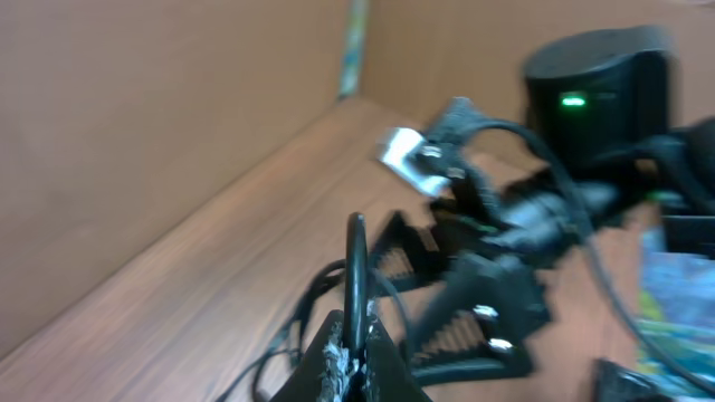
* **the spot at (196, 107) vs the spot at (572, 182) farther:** spot at (196, 107)
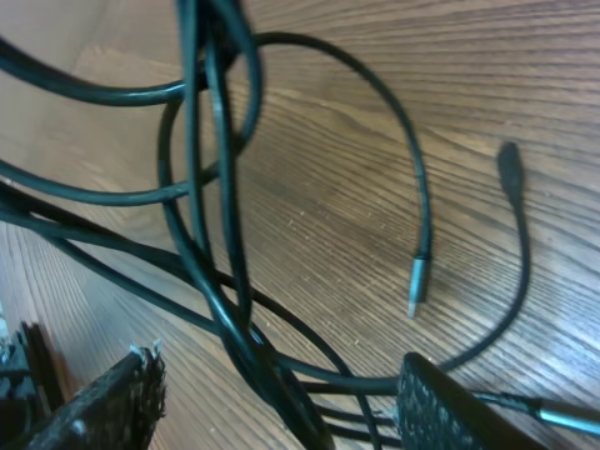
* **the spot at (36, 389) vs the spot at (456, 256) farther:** spot at (36, 389)
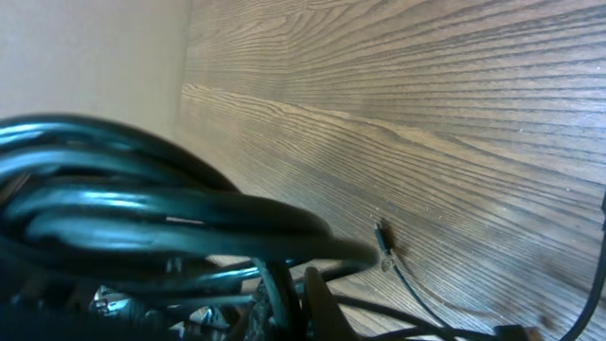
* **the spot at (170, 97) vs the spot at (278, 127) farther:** spot at (170, 97)
